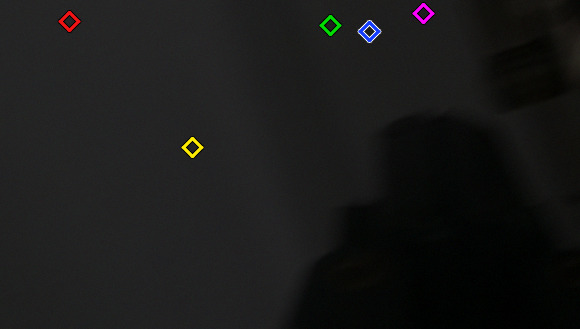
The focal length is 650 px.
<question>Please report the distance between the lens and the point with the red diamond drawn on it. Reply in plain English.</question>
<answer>The depth is 0.177 m.</answer>
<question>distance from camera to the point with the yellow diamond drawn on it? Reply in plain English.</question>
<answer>0.177 m, roughly.</answer>
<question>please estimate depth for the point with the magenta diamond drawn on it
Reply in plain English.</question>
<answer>It's roughly 0.181 m from the lens.</answer>
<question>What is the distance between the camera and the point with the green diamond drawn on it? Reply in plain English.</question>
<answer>0.180 m or so.</answer>
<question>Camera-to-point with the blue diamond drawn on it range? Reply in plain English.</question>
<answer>Looks like 0.180 m.</answer>
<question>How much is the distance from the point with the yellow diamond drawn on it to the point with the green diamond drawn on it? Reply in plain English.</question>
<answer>Approximately 0.050 m.</answer>
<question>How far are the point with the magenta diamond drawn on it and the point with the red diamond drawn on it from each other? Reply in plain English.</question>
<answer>It's about 0.095 m.</answer>
